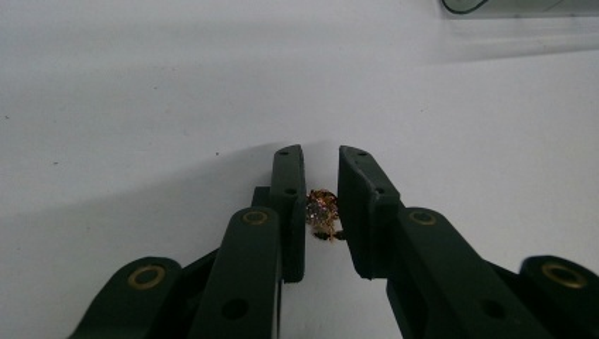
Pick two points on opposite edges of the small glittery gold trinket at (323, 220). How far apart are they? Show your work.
True size ≈ 1.6 cm
Endpoints: (323, 189), (323, 239)
Size in the image = 239 - 189 = 50 px
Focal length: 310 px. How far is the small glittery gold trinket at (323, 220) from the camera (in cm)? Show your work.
Distance from the camera = focal length * true size / size in the image = 310 * 1.6 / 50 = 9.9 cm
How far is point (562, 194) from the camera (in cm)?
16.8
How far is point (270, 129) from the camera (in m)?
0.114
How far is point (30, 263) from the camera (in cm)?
8.3
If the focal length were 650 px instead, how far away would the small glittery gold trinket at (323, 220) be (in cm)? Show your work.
Distance from the camera = focal length * true size / size in the image = 650 * 1.6 / 50 = 20.8 cm
